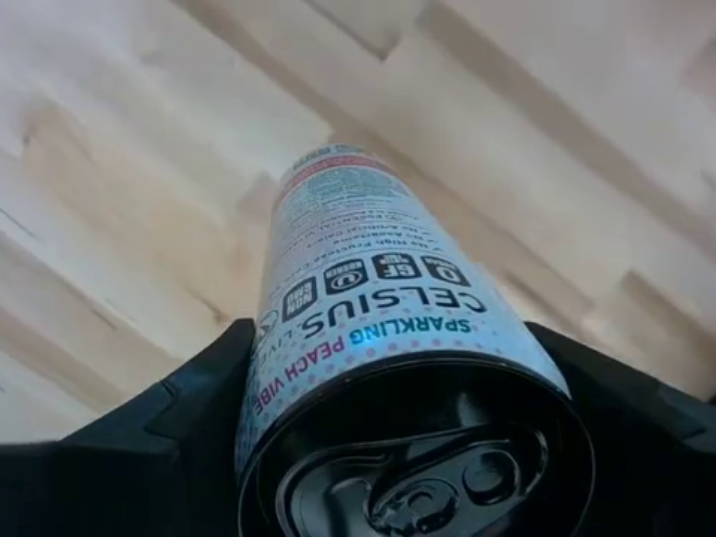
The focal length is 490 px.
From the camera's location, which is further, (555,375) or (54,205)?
(54,205)

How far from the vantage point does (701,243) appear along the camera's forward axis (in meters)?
0.273

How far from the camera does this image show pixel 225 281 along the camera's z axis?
30.2 cm

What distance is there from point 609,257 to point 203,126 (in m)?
0.246

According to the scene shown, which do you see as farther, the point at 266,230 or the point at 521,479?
the point at 266,230

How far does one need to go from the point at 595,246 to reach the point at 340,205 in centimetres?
21.4

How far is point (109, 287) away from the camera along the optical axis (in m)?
0.309

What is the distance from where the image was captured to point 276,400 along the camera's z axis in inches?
2.75

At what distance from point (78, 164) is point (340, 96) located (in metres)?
0.163

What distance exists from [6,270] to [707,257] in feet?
1.402

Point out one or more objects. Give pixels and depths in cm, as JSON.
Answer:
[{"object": "tall white can", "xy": [394, 372], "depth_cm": 6.6}, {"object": "wood table", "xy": [64, 178], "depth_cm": 29.4}]

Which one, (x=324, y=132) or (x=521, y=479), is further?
(x=324, y=132)

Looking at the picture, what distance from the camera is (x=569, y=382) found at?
8.2 centimetres

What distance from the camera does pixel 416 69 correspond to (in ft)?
0.864

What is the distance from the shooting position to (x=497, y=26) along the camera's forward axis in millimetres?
255

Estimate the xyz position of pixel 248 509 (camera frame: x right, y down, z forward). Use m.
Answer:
(-0.016, 0.036, 0.072)

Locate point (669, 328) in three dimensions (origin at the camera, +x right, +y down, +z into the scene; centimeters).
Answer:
(18.5, 3.6, 28.7)

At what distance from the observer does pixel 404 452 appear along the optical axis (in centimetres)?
7.1
